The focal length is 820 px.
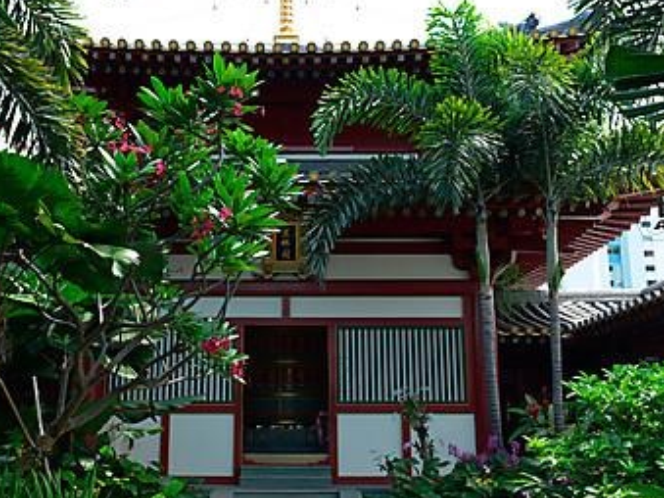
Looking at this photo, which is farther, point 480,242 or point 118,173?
point 480,242

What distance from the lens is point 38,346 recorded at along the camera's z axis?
757 centimetres

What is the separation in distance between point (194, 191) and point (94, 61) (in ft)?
18.2

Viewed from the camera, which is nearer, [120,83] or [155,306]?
[155,306]

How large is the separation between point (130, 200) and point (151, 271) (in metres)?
0.62

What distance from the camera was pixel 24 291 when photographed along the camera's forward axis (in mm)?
6061

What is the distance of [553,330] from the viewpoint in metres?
8.74

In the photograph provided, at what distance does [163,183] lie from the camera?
611cm

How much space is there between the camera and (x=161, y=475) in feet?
30.1

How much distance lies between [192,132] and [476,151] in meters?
2.99

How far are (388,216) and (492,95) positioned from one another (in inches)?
74.2

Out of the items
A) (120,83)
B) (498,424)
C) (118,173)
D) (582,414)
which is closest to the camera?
(118,173)

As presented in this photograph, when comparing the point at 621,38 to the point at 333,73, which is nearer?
the point at 621,38

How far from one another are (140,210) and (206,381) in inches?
178

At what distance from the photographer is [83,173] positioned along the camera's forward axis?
19.9 feet

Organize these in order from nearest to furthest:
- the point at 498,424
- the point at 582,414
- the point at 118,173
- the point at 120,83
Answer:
the point at 118,173 < the point at 582,414 < the point at 498,424 < the point at 120,83

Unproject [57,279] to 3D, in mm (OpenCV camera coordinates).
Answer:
(-1880, 207, 5521)

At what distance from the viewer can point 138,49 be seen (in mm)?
10602

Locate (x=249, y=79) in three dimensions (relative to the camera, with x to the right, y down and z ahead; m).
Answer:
(-0.63, -1.30, 6.30)

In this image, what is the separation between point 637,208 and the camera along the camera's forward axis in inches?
422

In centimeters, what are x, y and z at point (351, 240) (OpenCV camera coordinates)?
(24, -11, 1039)

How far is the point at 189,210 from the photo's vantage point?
19.1ft

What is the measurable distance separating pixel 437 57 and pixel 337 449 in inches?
187
